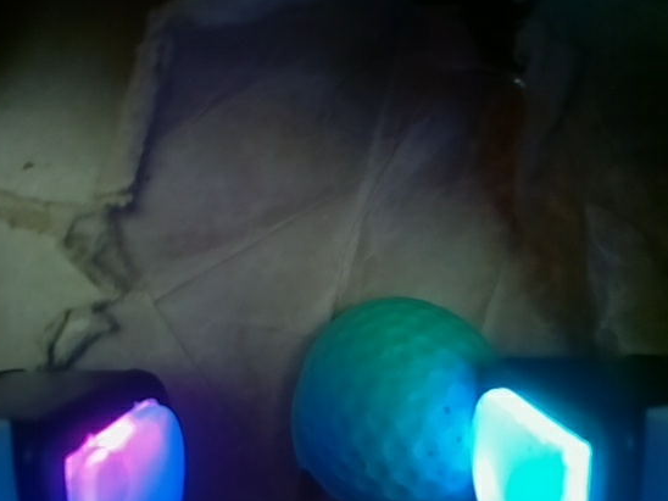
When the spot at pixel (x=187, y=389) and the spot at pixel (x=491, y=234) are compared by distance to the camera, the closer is the spot at pixel (x=187, y=389).
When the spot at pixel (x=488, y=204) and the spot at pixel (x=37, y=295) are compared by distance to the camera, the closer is the spot at pixel (x=37, y=295).
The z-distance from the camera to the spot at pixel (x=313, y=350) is 0.09 m.
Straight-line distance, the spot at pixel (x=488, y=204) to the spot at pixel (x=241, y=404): 0.07 m.
